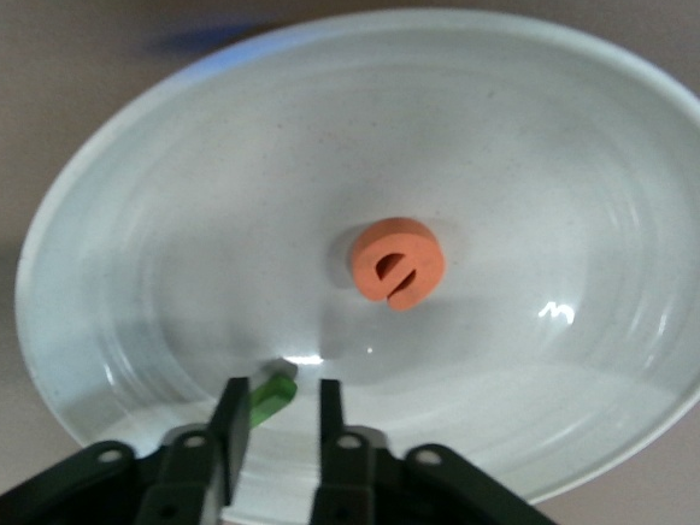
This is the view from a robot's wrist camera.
L/R offset to the beige plate at (507, 128) from the tips?
[A] left by 57 mm
[B] right by 57 mm
B
Along the hand's up/down axis, how far is the beige plate at (507, 128) from the gripper's pointing line?
[A] up by 92 mm
[B] down by 92 mm
A
